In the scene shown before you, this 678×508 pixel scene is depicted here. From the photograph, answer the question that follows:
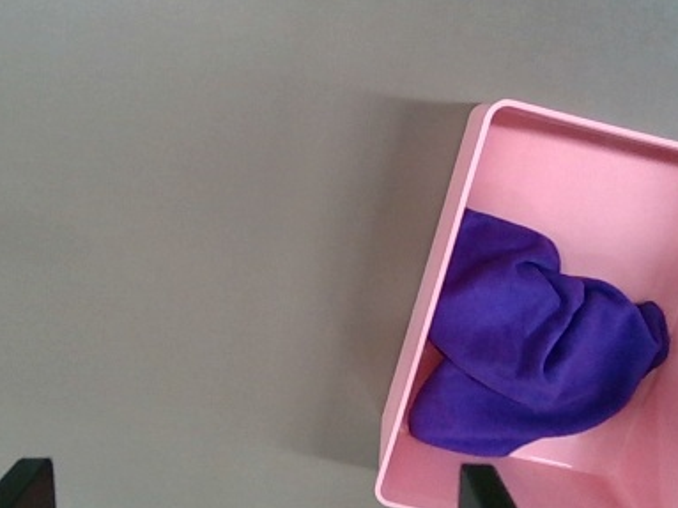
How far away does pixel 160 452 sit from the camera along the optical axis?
0.653 meters

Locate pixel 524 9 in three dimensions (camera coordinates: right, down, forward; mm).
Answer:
(145, -191, 534)

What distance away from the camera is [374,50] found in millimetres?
543

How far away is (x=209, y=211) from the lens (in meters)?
0.581

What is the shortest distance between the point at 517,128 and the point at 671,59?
130 mm

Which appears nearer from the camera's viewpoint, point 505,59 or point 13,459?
point 505,59

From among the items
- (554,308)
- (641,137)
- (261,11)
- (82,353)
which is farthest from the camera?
(82,353)

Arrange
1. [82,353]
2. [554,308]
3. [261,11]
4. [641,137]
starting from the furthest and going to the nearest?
[82,353] > [554,308] > [261,11] > [641,137]

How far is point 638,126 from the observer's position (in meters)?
0.561

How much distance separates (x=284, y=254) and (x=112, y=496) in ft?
0.998

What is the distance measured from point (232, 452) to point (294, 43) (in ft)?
1.244

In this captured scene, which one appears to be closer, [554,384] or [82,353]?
[554,384]

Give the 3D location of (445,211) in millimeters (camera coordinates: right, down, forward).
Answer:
(84, -34, 550)

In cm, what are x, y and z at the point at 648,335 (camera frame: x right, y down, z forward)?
(26.0, 6.8, 58.9)

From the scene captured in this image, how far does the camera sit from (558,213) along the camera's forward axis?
1.910 ft

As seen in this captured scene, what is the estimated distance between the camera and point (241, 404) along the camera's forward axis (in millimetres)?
638

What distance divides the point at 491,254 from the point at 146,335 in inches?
12.29

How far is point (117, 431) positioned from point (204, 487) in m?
0.100

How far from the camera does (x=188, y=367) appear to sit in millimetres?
626

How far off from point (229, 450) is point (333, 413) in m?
0.107

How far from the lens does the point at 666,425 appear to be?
59.5 centimetres

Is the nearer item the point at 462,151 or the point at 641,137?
the point at 641,137

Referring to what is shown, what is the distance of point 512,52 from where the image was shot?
0.544 m
